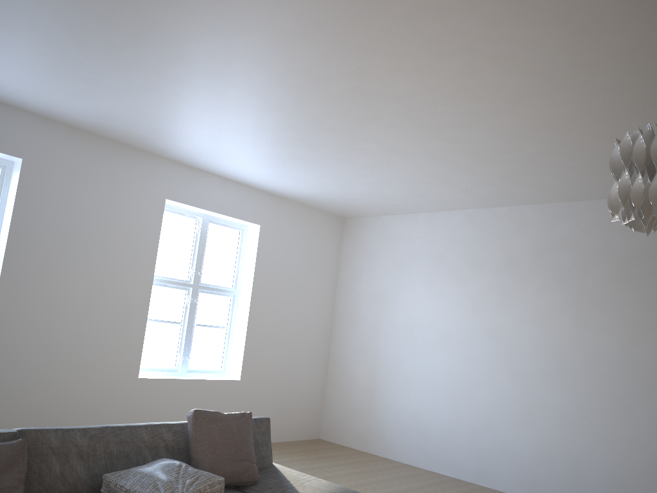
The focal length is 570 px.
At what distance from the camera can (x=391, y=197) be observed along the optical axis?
603cm

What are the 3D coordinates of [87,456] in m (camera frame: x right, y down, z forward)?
(-1.10, 0.92, 2.61)

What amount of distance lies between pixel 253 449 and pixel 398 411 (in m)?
3.45

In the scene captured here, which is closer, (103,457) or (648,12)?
(648,12)

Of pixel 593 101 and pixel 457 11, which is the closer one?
pixel 457 11

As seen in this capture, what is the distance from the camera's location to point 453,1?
2.50 metres

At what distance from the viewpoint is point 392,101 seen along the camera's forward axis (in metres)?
3.61

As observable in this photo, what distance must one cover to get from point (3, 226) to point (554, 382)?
495 centimetres

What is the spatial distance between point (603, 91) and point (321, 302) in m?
4.49

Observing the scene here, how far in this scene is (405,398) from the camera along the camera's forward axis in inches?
248

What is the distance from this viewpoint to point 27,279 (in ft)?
15.1

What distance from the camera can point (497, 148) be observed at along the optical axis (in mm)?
4234

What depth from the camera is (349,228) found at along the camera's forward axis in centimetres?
731

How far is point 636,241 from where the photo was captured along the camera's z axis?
4979 millimetres

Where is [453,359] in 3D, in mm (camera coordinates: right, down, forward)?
(1318, 1095, 5978)

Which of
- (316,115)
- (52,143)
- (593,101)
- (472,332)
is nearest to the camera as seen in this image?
(593,101)

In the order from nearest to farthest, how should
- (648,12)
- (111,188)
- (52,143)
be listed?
1. (648,12)
2. (52,143)
3. (111,188)

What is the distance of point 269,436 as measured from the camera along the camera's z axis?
11.3ft

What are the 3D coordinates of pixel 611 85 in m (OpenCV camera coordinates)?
(1.53, -0.92, 3.08)

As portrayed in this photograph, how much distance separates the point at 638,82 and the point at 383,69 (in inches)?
53.3

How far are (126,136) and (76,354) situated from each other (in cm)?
193

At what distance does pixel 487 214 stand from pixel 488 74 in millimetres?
3047

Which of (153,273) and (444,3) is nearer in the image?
(444,3)
